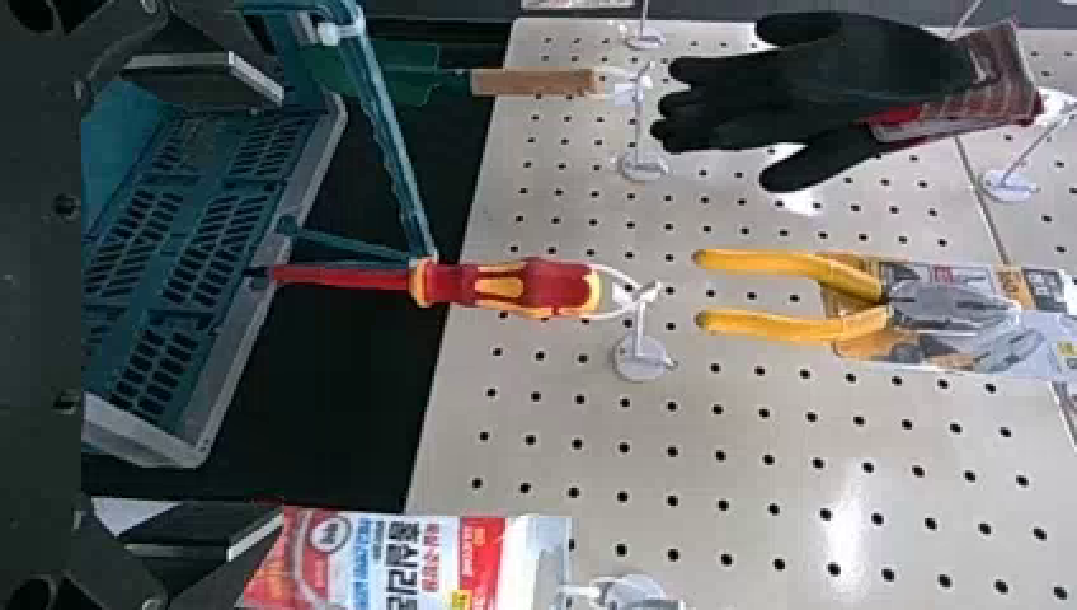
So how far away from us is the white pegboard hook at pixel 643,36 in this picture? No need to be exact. about 22 inches
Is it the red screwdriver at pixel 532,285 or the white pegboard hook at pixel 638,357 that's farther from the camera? the white pegboard hook
